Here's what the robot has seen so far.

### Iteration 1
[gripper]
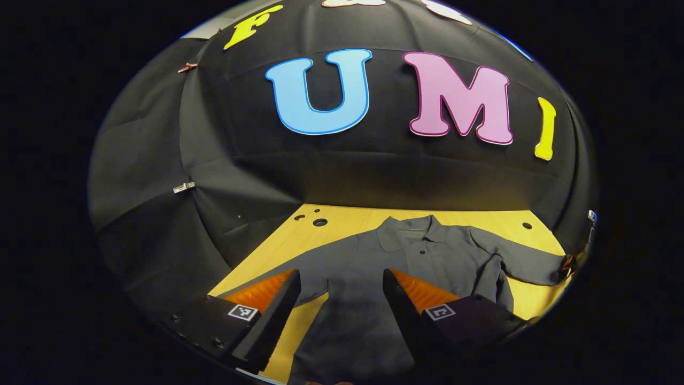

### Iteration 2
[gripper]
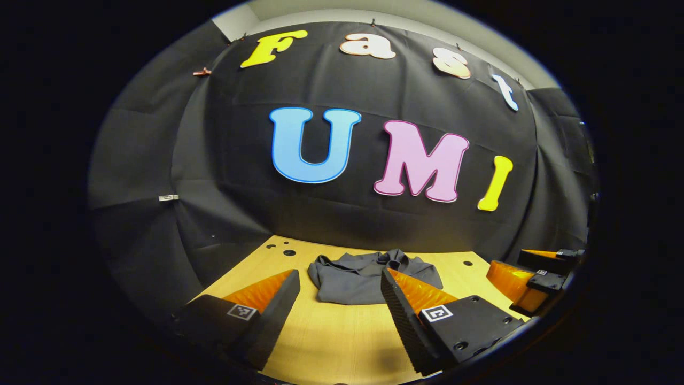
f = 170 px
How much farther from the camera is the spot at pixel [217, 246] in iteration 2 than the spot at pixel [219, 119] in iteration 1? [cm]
11.5 cm

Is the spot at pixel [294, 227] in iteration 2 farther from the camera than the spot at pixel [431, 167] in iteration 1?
yes

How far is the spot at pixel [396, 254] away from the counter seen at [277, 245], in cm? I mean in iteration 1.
approx. 35.3 cm

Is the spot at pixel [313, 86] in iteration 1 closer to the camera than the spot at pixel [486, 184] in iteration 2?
yes

